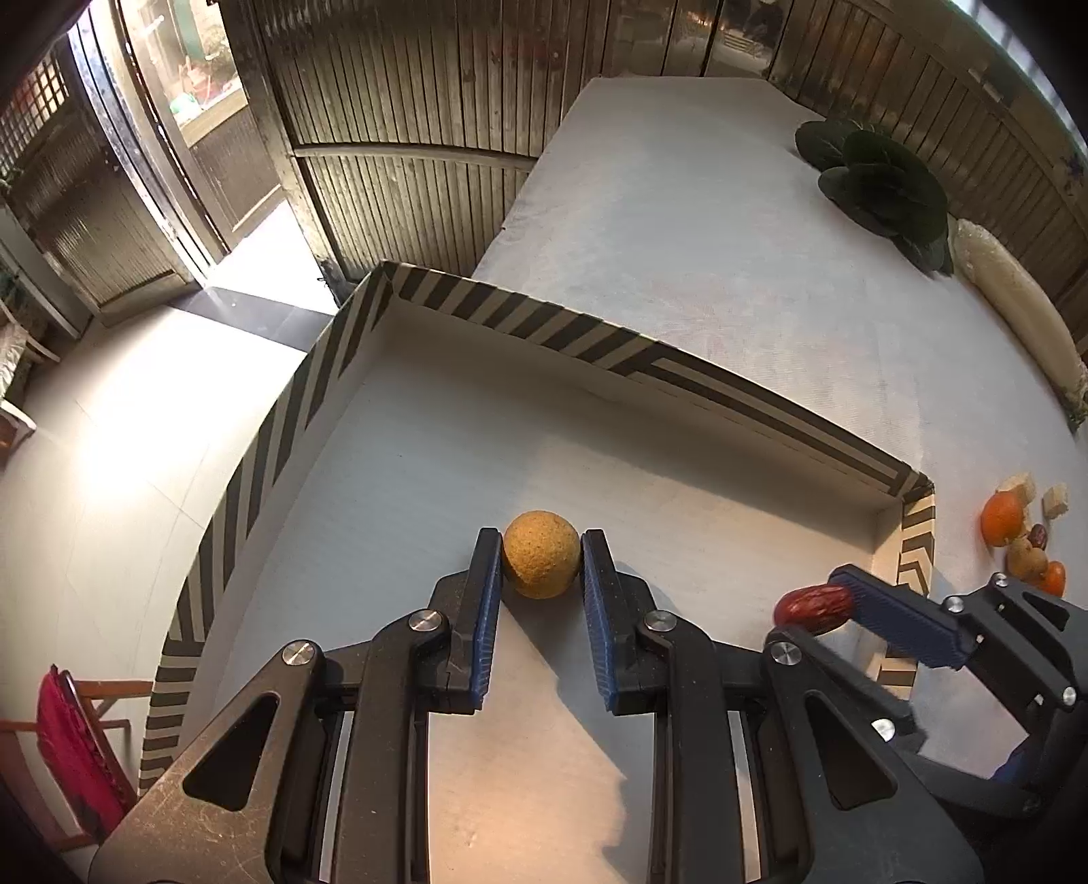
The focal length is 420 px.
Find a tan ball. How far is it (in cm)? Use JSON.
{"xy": [542, 564], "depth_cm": 10.7}
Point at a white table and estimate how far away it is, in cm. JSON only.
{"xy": [713, 272], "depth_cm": 18.1}
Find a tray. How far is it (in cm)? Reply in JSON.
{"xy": [611, 347], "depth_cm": 12.7}
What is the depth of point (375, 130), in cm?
54.3
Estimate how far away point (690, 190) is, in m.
0.21
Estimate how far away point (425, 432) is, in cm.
14.1
